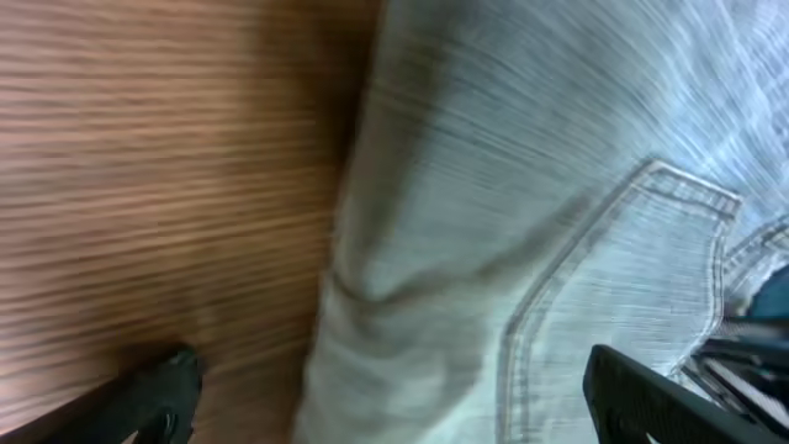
Prompt: What is the depth value of the denim located at (562, 209)? A rough figure will do.
Response: ~6 inches

Prompt: Please say if the denim located at (562, 209) is on the left or right of the tool.
Response: right

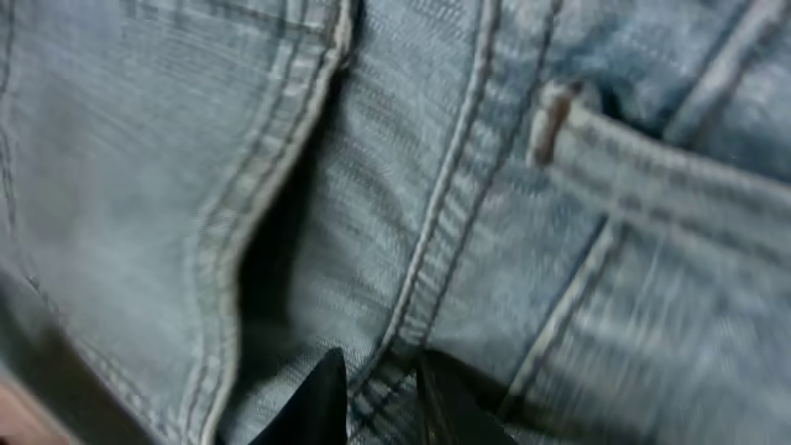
Prompt: What is the depth value of the denim located at (305, 178)? A rough figure will do.
Response: ~4 inches

Prompt: Please say if the denim located at (305, 178) is on the left or right of the tool.
Response: left

